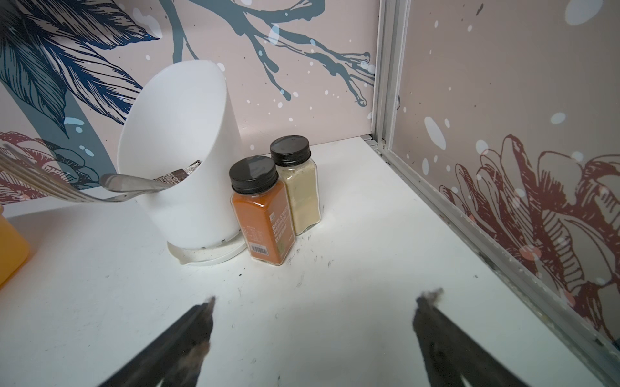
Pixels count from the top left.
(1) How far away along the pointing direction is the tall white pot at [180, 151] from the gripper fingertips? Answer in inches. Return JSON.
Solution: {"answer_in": 7.7}
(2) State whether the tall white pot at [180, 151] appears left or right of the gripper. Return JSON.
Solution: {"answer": "left"}
